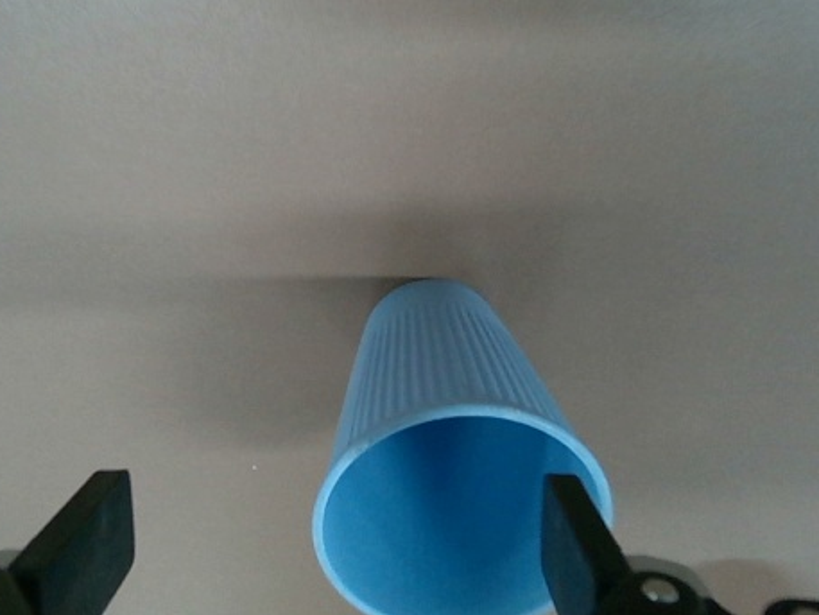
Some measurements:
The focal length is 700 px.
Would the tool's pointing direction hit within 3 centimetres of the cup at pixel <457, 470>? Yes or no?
No
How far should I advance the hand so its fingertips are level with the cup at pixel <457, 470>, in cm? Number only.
9.0
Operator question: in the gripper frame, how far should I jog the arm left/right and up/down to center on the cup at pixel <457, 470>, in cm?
right 3.9, down 2.7
